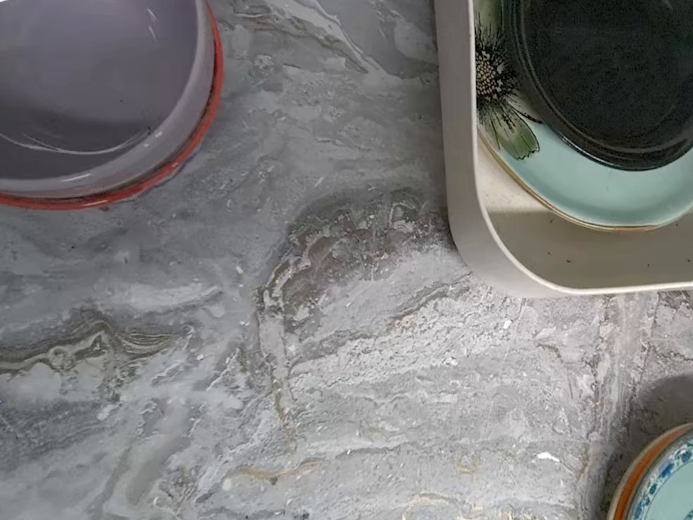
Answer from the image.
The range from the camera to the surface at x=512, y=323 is 27.3cm.
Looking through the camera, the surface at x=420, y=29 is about 30.2cm away.
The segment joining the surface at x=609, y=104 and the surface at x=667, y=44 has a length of 6.4cm.
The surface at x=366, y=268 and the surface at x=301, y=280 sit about 3.5cm from each other.
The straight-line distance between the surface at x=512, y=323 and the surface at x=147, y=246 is 19.8cm.
